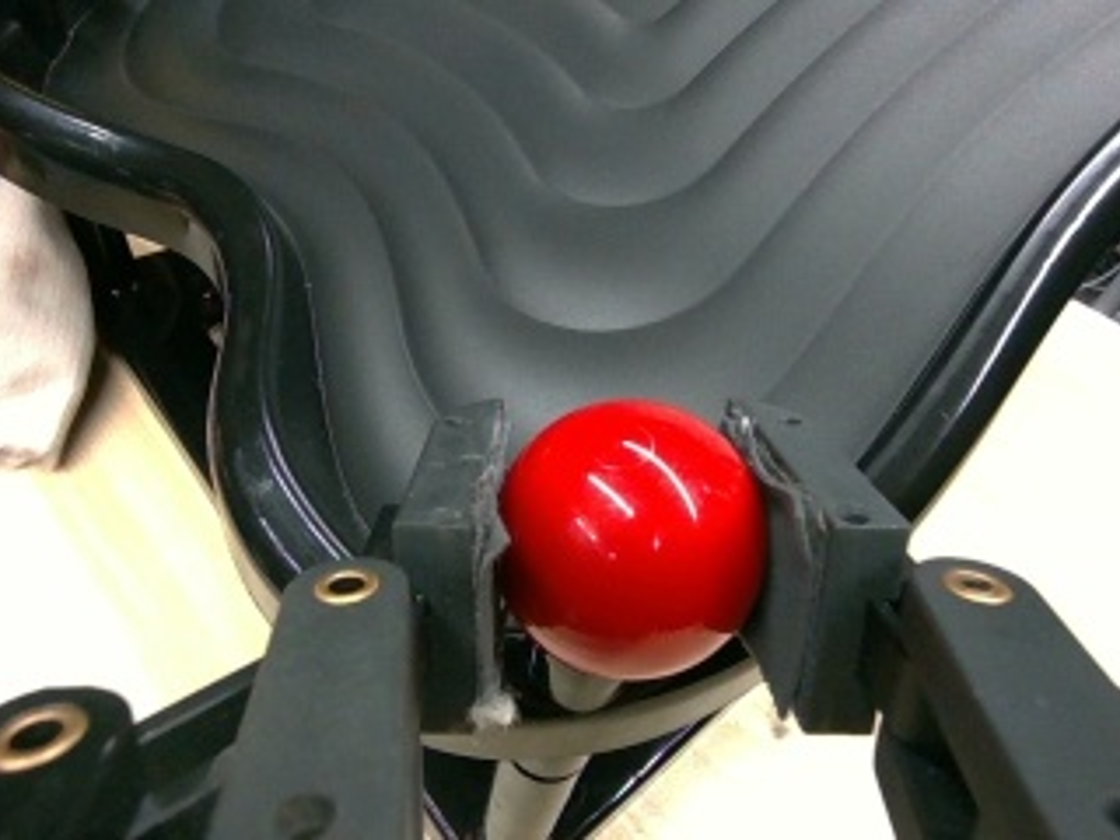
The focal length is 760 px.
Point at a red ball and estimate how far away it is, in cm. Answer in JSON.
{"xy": [635, 533], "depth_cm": 8.3}
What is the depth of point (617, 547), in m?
0.082
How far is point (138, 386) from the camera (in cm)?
27.3
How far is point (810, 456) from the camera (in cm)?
8.9
